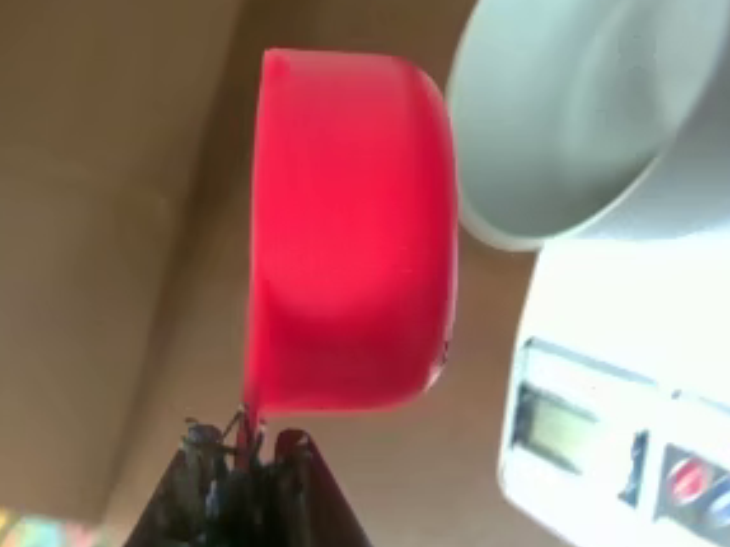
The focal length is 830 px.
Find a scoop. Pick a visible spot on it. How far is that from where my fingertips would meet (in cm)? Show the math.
Where the fingertips would meet: pixel (261, 470), depth ~ 9.5 cm
Scoop: pixel (352, 286), depth ~ 9.3 cm
Ahead = object depth - fingertip depth = 9.3 - 9.5 = -0.2 cm
Right of the fingertips ~ 1.0 cm
Down from the fingertips ~ -2.2 cm
Straight-line distance = sqrt(ahead**2 + right**2 + down**2) = sqrt((-0.2)**2 + 1.0**2 + (-2.2)**2) = 2.4 cm
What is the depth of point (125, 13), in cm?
102.4
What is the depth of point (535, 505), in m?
0.300
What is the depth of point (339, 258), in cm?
9.3
